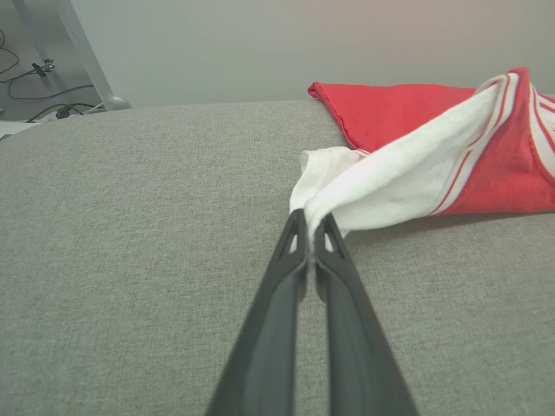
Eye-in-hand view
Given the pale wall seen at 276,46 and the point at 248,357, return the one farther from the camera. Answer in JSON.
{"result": "pale wall seen at 276,46"}
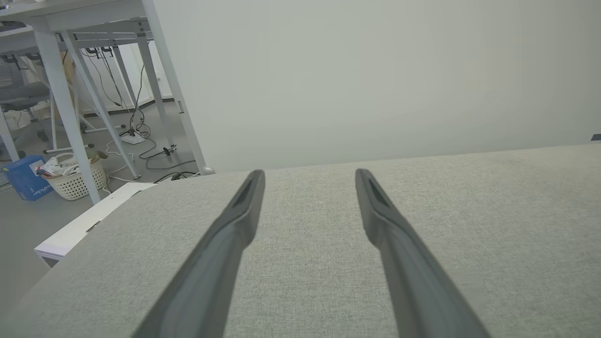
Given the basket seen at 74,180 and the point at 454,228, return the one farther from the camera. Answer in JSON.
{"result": "basket seen at 74,180"}
